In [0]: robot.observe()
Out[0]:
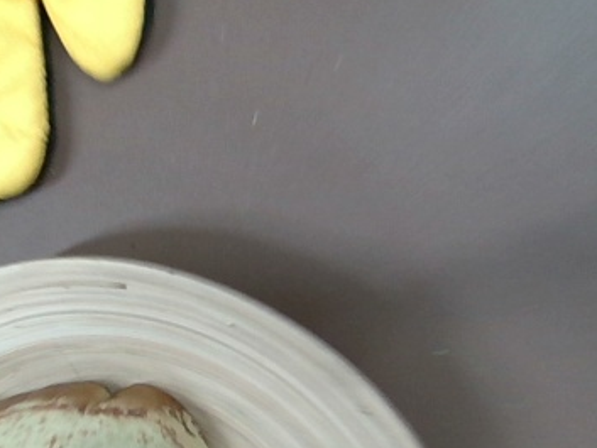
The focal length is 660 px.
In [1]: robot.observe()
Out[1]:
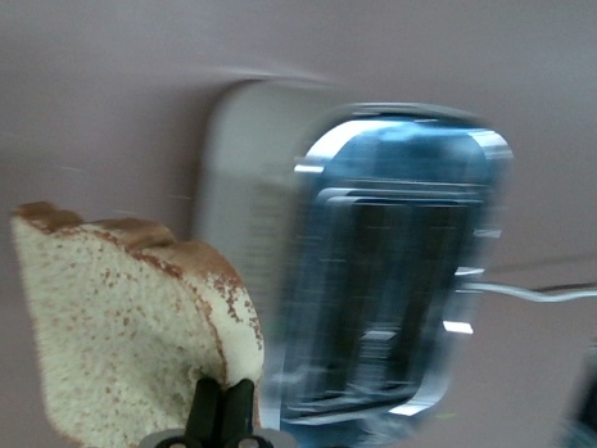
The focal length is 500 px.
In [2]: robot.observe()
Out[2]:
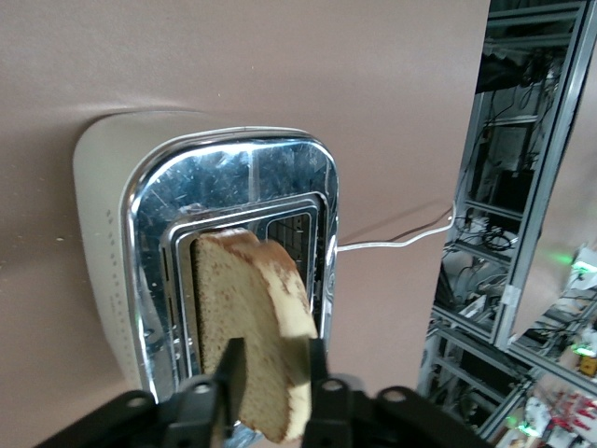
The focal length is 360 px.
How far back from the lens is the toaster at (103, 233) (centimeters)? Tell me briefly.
About 20.7 cm.
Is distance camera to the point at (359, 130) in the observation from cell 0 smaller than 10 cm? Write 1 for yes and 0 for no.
0
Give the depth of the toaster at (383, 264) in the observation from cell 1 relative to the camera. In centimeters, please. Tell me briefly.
About 31.6 cm from the camera.
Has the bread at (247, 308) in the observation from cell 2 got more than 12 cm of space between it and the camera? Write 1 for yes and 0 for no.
1
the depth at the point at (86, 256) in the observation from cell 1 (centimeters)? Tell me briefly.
Its depth is about 16.7 cm.
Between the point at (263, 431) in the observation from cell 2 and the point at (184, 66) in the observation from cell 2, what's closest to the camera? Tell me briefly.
It looks like the point at (263, 431) in the observation from cell 2 is nearer.
